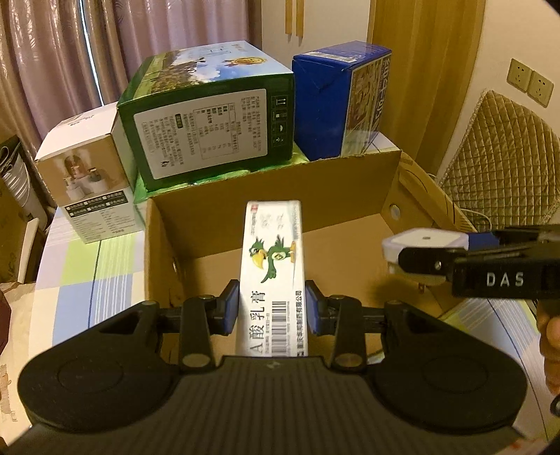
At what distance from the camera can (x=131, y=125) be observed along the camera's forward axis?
24.4cm

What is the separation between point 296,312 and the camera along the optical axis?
138 mm

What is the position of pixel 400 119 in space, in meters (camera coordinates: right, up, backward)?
(0.373, 0.300, -0.657)

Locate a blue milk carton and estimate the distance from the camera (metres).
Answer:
(339,102), 0.333 metres

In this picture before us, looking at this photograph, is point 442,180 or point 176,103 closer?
point 176,103

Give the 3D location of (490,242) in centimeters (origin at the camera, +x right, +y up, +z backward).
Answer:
(17.9, -1.6, -16.0)

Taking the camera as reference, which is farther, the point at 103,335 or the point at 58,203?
the point at 58,203

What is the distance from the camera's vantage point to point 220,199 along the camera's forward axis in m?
0.293

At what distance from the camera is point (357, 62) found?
0.988ft

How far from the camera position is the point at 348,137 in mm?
394

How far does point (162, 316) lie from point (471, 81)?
105.7 centimetres

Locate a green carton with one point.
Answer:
(210, 129)

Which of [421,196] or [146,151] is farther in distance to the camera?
[421,196]

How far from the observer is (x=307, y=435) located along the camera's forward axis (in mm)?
37

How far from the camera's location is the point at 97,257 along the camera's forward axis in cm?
35.6

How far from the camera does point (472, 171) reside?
69.4 centimetres

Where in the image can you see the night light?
(424, 245)

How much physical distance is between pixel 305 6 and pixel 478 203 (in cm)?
87.3

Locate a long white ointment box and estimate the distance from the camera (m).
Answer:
(274,266), 0.155 m

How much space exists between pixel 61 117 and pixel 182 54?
3.694ft

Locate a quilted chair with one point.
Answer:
(500, 164)

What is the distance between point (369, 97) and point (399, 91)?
273 mm

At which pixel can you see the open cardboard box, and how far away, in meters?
[273, 181], 0.298 meters
